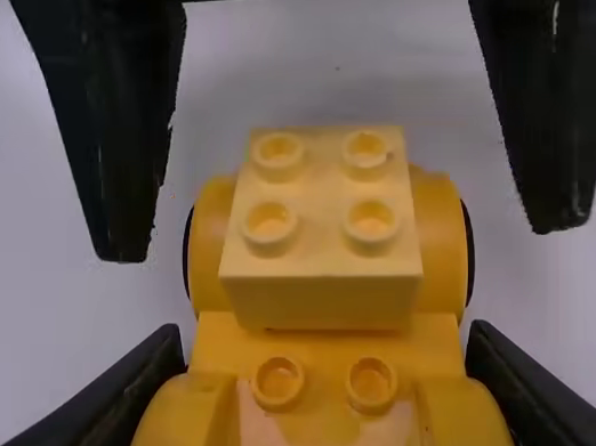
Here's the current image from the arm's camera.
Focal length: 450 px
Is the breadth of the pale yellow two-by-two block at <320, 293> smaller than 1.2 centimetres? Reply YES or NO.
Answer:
NO
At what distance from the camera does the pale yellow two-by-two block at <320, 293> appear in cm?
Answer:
approximately 7.0 centimetres
